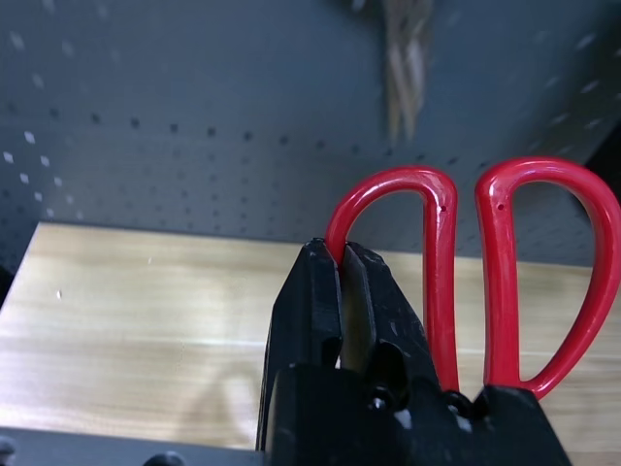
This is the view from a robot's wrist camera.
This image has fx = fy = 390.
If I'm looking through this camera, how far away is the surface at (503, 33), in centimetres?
About 19.8 centimetres
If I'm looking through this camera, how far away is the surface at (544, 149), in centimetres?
About 27.6 centimetres
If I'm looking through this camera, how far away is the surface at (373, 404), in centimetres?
About 6.4 centimetres
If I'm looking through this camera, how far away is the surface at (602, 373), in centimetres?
About 32.5 centimetres
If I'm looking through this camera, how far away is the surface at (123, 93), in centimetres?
About 21.4 centimetres
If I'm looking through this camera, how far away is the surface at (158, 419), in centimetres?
About 29.0 centimetres
